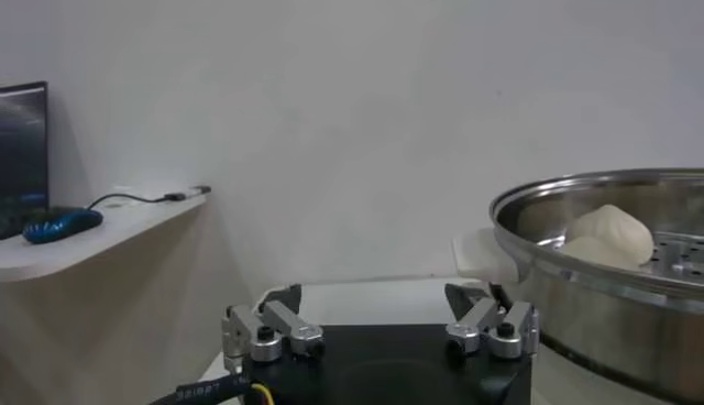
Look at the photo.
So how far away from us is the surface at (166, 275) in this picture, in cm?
Close to 79 centimeters.

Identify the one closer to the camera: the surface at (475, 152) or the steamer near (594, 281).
Looks like the steamer near (594, 281).

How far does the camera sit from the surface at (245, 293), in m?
That's 0.77 meters.

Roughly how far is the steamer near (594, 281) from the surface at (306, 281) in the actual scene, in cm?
It's about 59 centimeters.

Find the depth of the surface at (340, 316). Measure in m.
Looks like 0.60 meters.

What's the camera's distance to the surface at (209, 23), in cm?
Around 64 centimeters.

